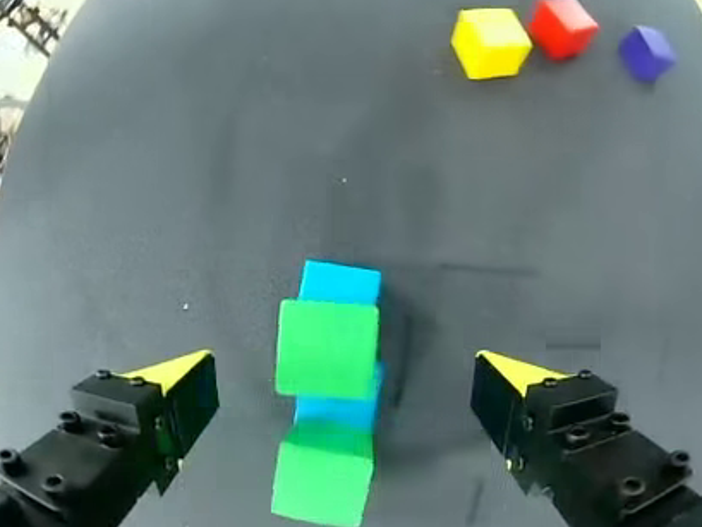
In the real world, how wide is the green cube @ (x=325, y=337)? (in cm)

3.0

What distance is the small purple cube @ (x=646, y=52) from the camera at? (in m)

0.168

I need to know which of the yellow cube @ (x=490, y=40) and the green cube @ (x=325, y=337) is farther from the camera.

yellow cube

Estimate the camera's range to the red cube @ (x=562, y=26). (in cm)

16.8

